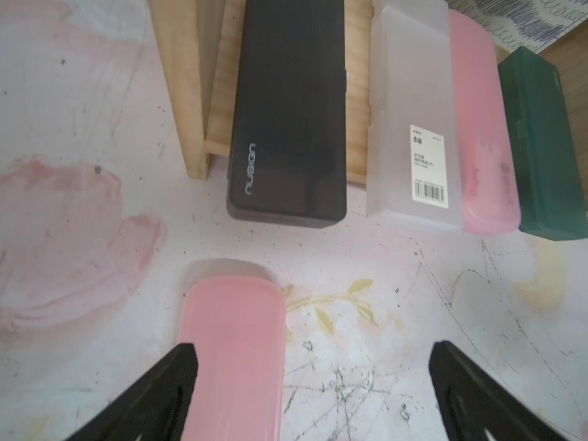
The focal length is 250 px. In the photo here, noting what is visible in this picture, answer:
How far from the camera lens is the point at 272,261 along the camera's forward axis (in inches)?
8.68

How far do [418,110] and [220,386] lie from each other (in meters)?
0.241

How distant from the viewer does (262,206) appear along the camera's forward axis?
5.25 inches

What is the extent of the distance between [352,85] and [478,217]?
0.144 metres

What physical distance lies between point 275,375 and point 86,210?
179mm

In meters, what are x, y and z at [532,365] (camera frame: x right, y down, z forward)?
(0.289, 0.165, 0.282)

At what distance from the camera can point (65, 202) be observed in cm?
18.7

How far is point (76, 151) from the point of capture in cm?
19.6

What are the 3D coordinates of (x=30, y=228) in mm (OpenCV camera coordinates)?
(-172, 5, 179)

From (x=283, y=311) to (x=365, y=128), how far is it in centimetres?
15.4

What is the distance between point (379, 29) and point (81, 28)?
0.245 meters

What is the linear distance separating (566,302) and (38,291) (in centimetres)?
57.3

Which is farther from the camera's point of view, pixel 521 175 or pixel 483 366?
pixel 483 366

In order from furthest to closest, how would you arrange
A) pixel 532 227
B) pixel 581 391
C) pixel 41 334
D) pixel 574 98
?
pixel 581 391
pixel 574 98
pixel 532 227
pixel 41 334

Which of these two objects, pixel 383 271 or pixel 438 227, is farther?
pixel 383 271

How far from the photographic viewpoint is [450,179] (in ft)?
0.582

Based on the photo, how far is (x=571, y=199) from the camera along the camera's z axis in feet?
0.738

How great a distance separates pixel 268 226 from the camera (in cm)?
22.6

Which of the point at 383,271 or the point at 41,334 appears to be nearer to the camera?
the point at 41,334

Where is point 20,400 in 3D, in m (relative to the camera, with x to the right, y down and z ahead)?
(-0.158, 0.098, 0.161)

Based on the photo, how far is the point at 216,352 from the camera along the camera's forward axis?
188mm

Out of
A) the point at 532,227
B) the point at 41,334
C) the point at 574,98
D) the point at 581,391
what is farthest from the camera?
the point at 581,391

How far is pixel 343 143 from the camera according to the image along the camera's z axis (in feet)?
0.510
